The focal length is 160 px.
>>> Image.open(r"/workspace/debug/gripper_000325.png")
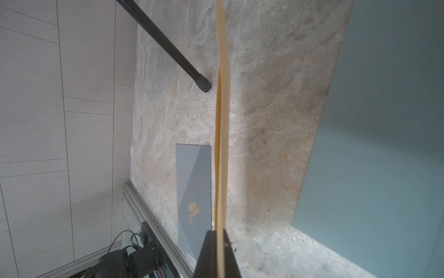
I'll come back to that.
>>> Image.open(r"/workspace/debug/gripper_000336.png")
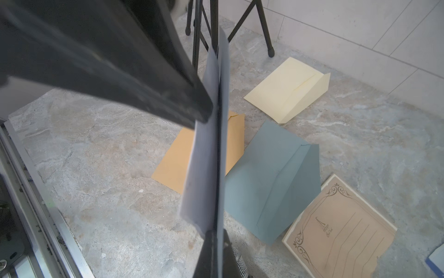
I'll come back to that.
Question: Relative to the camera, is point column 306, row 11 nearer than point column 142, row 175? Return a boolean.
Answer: false

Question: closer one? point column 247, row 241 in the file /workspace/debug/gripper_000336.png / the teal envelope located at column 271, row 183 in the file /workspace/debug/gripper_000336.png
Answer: point column 247, row 241 in the file /workspace/debug/gripper_000336.png

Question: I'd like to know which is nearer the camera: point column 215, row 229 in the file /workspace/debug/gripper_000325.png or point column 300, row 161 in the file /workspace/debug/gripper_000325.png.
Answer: point column 215, row 229 in the file /workspace/debug/gripper_000325.png

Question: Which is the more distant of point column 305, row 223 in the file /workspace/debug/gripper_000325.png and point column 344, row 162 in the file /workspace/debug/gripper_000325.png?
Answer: point column 305, row 223 in the file /workspace/debug/gripper_000325.png

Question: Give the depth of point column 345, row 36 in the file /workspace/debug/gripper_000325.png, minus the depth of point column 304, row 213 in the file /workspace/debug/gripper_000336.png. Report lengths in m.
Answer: -0.147 m

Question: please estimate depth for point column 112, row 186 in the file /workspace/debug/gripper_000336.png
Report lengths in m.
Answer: 0.318 m

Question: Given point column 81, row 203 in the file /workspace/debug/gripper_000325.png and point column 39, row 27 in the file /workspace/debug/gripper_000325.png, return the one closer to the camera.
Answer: point column 39, row 27 in the file /workspace/debug/gripper_000325.png

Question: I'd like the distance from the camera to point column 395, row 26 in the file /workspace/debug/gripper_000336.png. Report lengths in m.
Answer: 0.333 m

